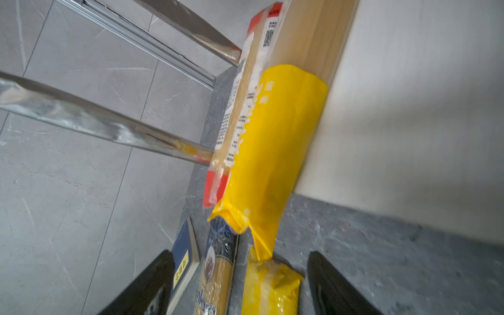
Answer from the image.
- Is the yellow bag located at (291, 93) positioned less than 6 centimeters from the arm's fingertips? Format: JSON
- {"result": false}
